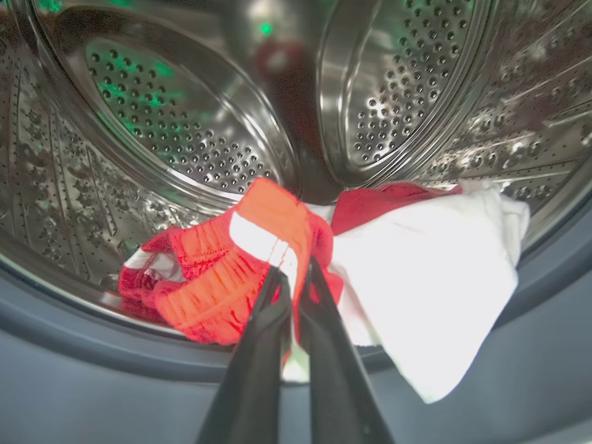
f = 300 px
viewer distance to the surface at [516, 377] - 0.14 m
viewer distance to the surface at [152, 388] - 0.18 m
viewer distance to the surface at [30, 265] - 0.18 m
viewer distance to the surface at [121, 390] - 0.18 m
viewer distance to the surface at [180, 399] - 0.18 m
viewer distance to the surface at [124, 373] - 0.18 m
